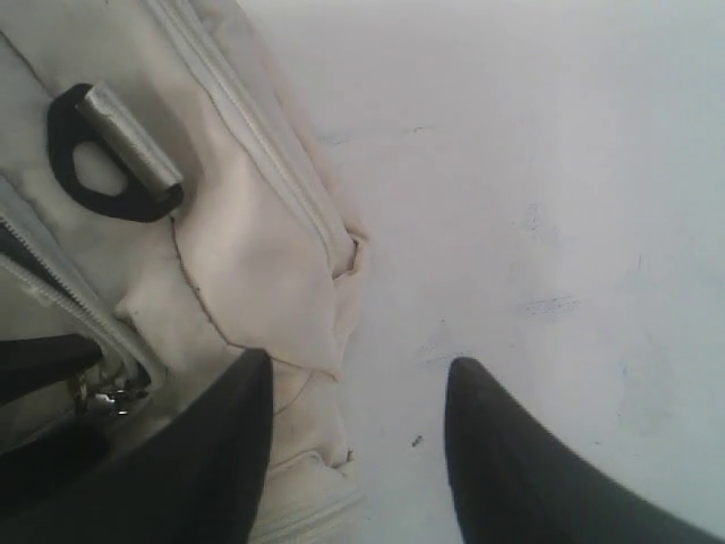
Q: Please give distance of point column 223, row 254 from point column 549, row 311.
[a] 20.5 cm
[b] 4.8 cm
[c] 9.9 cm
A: a
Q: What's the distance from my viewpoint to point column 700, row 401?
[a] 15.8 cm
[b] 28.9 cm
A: b
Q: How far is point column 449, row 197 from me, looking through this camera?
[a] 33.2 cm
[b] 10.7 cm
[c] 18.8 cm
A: a
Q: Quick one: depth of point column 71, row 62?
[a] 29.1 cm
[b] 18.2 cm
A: b
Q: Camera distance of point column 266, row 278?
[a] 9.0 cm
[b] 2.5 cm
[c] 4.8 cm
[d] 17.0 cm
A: d
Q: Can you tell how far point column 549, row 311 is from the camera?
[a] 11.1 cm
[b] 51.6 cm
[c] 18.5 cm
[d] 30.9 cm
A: d
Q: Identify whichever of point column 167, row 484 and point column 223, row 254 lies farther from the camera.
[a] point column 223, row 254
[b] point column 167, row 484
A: a
